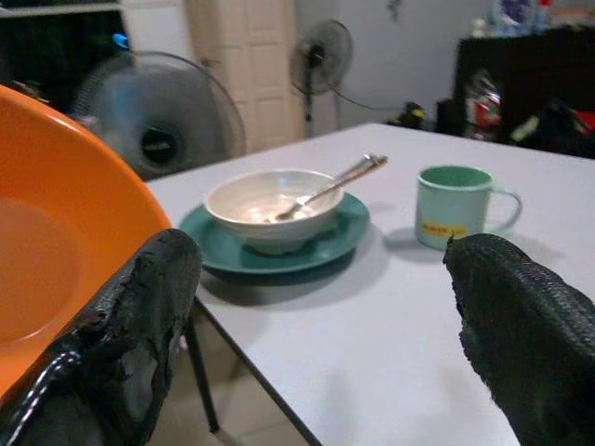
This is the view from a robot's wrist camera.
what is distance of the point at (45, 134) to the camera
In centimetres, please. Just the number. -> 18.3
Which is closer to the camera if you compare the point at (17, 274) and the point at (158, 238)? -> point at (158, 238)
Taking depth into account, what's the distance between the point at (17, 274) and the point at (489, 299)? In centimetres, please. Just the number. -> 21.4
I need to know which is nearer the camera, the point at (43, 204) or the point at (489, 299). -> point at (489, 299)
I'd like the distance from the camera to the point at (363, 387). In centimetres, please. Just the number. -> 26.4
